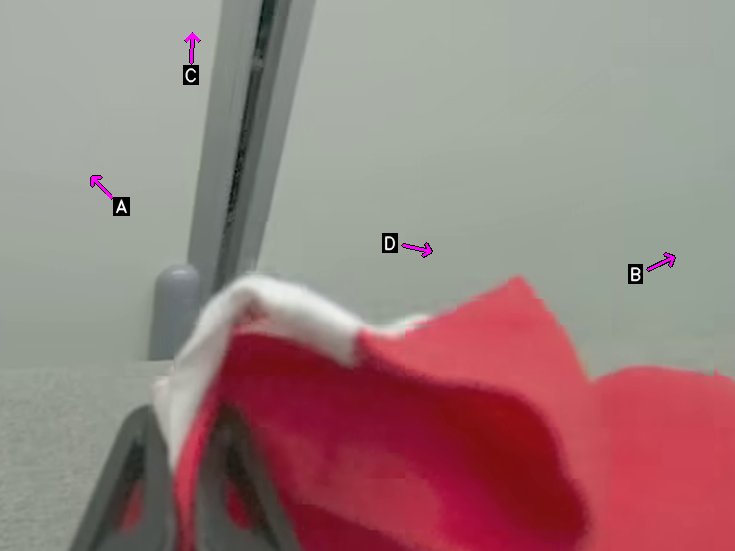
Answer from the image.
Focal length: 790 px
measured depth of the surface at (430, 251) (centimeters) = 77
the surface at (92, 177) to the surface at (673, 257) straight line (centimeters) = 61
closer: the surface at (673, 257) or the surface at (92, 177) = surface at (92, 177)
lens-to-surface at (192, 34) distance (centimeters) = 56
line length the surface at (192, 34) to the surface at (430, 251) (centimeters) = 31
